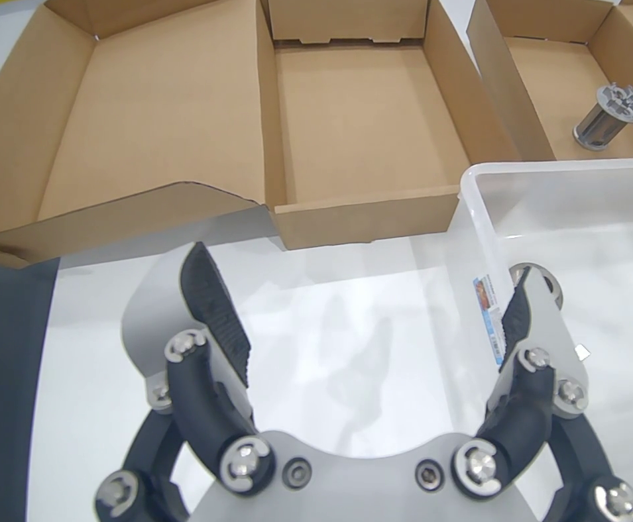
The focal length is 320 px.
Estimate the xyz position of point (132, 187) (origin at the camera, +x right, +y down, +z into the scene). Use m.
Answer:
(-0.149, -0.060, 0.266)

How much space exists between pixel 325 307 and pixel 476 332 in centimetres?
12.0

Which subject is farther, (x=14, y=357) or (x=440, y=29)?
(x=440, y=29)

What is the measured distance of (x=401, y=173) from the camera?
318 millimetres

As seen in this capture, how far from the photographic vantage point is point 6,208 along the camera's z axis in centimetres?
26.0

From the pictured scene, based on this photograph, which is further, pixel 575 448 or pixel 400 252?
pixel 400 252

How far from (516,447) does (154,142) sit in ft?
1.04

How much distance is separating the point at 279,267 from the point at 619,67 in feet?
1.73

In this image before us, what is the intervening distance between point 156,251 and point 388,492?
289mm

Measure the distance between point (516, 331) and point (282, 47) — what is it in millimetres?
435

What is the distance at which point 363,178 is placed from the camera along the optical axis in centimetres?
31.6

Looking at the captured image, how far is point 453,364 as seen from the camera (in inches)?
9.66

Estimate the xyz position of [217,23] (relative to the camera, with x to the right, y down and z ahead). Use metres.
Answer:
(-0.104, -0.249, 0.328)

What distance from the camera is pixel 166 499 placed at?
7.5 cm

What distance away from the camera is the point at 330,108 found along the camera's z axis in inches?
13.95

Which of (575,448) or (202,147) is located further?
(202,147)

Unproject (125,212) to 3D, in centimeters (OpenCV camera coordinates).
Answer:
(-12.1, -3.1, 20.8)

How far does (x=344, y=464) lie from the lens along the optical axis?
0.206ft

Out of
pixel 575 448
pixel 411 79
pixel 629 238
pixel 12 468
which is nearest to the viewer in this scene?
pixel 575 448

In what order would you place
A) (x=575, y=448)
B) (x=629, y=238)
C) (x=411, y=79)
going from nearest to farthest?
(x=575, y=448) < (x=629, y=238) < (x=411, y=79)

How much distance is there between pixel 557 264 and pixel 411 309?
0.15 metres

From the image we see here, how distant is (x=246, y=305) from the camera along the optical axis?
0.889 feet

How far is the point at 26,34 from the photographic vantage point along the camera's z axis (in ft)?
0.98
